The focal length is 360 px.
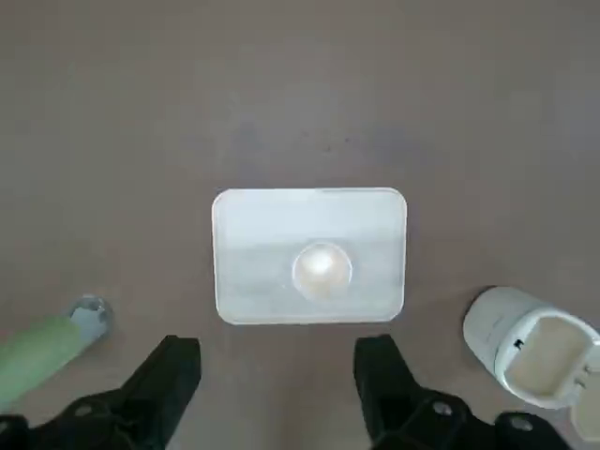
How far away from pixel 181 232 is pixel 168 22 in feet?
1.034

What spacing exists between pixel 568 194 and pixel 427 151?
243 mm

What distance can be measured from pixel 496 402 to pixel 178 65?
2.517 feet

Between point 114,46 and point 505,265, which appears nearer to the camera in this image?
point 114,46

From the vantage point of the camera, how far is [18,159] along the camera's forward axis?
1.829 ft

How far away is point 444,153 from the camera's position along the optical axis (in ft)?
1.860

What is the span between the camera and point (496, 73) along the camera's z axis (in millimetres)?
551

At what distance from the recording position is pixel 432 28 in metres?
0.540

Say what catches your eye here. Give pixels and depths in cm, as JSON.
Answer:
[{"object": "green bottle", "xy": [46, 342], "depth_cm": 46.1}, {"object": "pale disposable cup", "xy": [322, 266], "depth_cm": 58.6}, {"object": "white mat", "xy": [262, 234], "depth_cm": 57.8}]

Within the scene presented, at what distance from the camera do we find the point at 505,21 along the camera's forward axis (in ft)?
1.772

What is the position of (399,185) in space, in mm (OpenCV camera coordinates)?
(153, -69, 573)

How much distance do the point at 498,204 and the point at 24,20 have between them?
2.528 ft

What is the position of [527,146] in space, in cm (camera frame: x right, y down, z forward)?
(35.4, -13.0, 56.8)

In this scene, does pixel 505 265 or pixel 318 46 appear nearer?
pixel 318 46

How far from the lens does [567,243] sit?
1.940ft

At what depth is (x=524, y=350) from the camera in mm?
546

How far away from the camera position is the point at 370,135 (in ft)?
1.842

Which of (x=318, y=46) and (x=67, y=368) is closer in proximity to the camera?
(x=318, y=46)
